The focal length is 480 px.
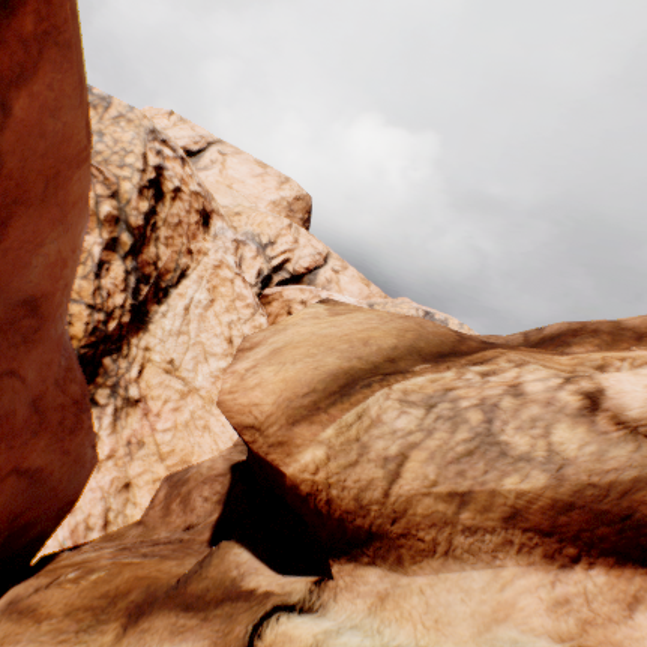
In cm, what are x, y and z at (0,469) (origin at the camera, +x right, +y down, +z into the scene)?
(-369, 166, 542)

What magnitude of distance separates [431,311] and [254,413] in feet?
125

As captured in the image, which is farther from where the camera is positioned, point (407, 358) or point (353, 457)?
point (407, 358)

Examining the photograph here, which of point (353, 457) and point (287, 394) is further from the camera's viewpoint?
point (287, 394)

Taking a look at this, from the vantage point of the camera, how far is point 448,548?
12.4ft

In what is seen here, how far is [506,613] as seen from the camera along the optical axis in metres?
3.45

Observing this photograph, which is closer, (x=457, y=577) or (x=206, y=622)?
(x=457, y=577)

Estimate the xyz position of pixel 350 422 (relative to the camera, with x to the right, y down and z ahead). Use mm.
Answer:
(217, 816, 3969)

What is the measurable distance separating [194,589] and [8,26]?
502 centimetres

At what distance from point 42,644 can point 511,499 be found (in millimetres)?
4153

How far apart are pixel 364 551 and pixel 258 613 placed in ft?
3.28

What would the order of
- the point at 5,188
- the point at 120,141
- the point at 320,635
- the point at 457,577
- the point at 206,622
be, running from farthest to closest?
the point at 120,141 → the point at 5,188 → the point at 206,622 → the point at 457,577 → the point at 320,635

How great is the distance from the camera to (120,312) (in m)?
25.1

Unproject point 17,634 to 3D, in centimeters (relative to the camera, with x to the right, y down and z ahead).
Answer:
(-275, 278, 426)

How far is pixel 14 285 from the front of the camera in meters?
5.06

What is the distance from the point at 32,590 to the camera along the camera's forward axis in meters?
4.89

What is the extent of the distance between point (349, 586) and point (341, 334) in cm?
255

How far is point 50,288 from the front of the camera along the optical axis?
18.8 feet

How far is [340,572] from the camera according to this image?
410 cm

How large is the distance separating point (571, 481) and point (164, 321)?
89.7 feet

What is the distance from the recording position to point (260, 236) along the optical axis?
38.0 meters

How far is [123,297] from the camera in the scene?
25343mm

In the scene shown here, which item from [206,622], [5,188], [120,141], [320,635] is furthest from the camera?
[120,141]
